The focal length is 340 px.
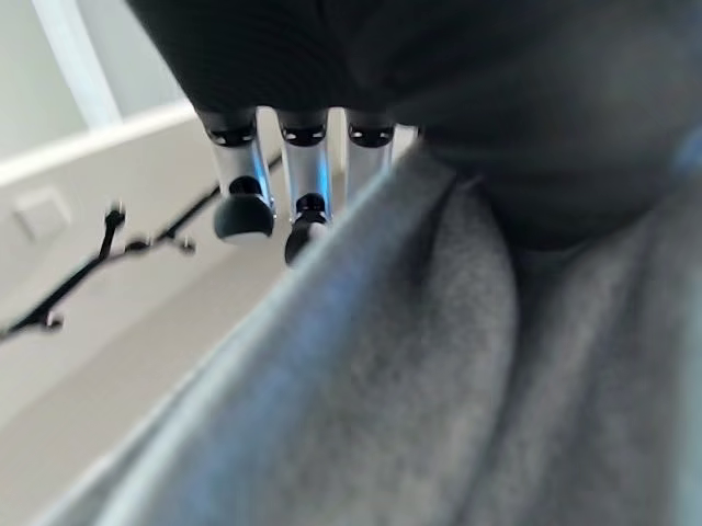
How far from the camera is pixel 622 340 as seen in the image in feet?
0.200

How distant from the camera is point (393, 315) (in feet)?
0.215

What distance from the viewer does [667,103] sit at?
47 mm

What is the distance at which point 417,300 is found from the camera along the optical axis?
68mm

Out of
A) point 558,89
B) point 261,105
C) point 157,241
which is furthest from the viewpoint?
point 157,241

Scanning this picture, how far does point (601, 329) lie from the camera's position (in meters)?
0.061

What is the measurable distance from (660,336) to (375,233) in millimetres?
52

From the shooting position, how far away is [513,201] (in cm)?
6.4

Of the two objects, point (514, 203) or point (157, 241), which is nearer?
point (514, 203)

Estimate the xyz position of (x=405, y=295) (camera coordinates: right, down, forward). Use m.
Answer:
(0.009, 0.002, 0.067)

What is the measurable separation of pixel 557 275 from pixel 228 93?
0.072 meters

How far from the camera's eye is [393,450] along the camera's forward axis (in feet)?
0.193

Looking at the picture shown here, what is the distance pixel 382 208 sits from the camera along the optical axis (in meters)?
0.066

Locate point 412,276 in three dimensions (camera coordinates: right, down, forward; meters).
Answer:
(0.011, -0.001, 0.068)

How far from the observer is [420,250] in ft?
0.225

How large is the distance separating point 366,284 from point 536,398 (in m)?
0.036

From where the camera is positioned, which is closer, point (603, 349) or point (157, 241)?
point (603, 349)

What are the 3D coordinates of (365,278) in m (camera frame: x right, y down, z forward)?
(0.002, -0.001, 0.064)

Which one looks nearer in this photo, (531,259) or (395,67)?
(395,67)

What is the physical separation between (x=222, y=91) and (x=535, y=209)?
6.2 centimetres

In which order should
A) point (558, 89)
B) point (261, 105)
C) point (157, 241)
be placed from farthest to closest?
point (157, 241) > point (261, 105) > point (558, 89)

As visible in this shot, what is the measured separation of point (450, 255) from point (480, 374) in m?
0.023

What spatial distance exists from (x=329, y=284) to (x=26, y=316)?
2.044 feet
